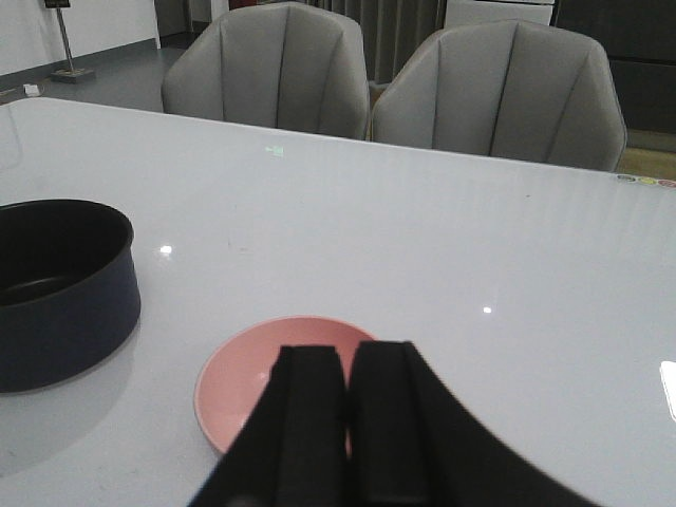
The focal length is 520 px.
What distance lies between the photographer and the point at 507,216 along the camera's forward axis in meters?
0.689

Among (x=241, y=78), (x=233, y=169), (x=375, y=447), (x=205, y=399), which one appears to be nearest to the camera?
(x=375, y=447)

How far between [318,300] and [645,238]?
0.424 meters

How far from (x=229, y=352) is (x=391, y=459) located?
0.316 metres

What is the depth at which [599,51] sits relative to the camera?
40.12 inches

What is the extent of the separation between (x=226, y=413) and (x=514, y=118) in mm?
942

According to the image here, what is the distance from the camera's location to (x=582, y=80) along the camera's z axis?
1005 millimetres

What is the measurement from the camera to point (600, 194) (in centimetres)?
75.0

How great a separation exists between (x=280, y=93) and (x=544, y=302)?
0.895m

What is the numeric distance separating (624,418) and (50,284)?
0.526m

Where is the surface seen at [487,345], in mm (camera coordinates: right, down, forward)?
(137, 93, 468)

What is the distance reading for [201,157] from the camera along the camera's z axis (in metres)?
0.835

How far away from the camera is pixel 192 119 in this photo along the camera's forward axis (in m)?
0.995

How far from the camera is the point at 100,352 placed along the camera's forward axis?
1.394 ft

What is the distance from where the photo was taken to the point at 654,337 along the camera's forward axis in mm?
487

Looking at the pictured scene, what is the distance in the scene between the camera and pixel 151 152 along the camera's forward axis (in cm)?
84.7

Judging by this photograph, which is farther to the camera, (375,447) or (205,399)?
(205,399)

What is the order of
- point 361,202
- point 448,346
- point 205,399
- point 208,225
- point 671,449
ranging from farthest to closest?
point 361,202 > point 208,225 > point 448,346 > point 671,449 > point 205,399

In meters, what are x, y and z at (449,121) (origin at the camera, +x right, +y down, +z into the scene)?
(0.248, -0.259, 1.130)

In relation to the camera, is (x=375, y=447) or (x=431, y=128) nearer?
(x=375, y=447)

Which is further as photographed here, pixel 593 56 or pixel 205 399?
pixel 593 56

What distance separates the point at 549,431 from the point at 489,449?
0.360 m

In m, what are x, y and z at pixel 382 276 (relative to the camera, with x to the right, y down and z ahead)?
(0.052, 0.037, 0.559)
